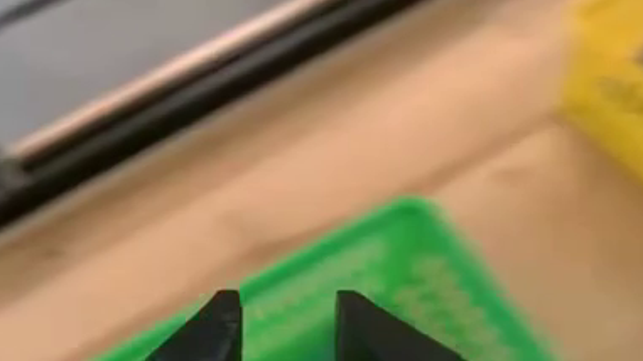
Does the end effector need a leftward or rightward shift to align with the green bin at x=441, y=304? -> Going by the photo, right.
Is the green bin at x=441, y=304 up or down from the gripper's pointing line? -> It's down.
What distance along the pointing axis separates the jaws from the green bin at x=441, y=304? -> Close to 7.0 centimeters.
